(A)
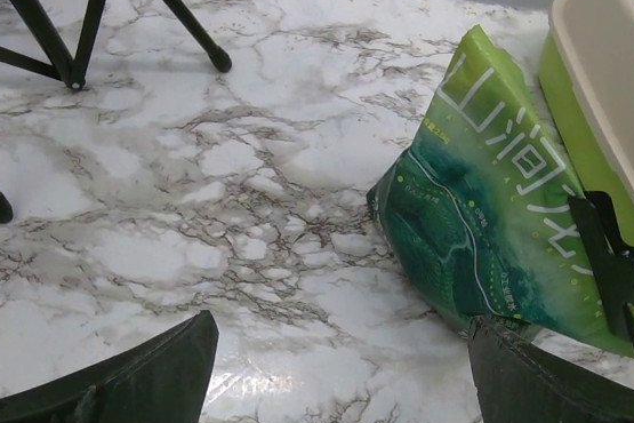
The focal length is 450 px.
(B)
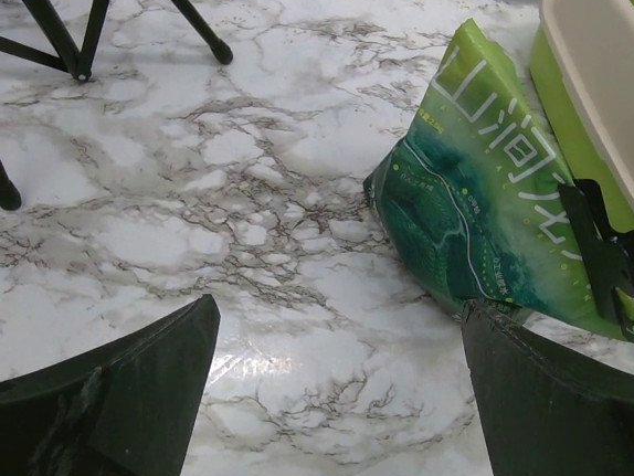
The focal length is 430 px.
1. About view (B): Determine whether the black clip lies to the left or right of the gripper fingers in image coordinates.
right
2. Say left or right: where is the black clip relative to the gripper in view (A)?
right
